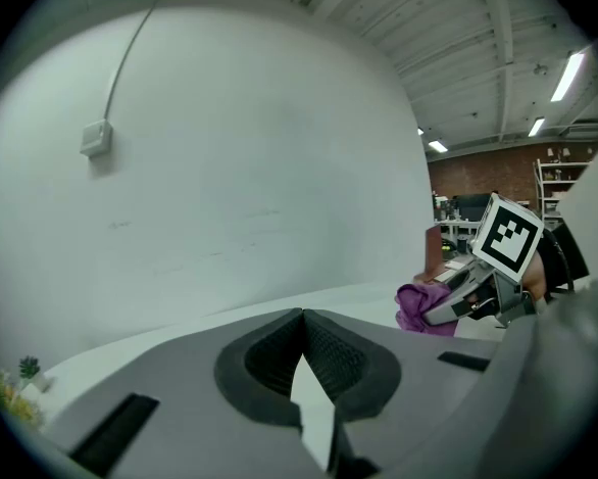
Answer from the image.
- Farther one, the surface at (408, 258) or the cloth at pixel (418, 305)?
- The surface at (408, 258)
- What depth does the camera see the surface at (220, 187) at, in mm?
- 398 millimeters
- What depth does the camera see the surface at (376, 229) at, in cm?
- 71 centimeters
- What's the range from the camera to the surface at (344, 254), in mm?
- 620 millimeters
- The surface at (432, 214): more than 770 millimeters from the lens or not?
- Yes
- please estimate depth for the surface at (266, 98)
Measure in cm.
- 42 centimeters
